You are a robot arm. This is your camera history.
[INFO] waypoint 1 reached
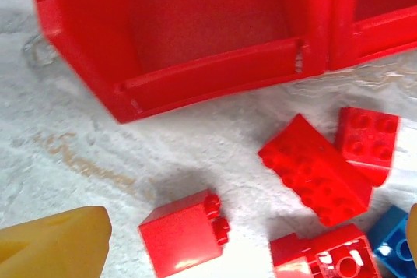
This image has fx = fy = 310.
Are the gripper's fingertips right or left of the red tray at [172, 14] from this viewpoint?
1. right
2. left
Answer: 1
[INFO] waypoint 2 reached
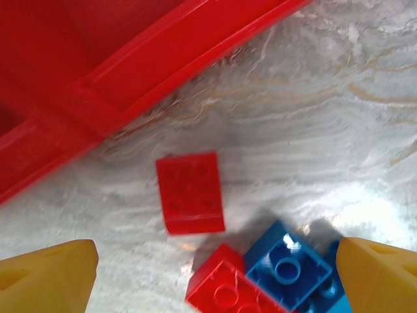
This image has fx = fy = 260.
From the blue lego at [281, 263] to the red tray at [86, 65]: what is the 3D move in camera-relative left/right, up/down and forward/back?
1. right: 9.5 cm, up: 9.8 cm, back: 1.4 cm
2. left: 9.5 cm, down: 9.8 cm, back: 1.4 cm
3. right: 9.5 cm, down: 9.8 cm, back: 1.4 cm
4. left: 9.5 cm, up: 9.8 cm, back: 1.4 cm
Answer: 4
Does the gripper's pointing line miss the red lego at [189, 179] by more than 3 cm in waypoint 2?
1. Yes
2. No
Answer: 2
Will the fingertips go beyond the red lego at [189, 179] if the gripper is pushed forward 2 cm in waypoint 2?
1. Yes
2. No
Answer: 2
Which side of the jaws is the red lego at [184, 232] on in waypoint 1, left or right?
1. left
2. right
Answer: 1
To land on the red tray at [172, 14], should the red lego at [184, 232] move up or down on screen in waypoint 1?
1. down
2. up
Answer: 2
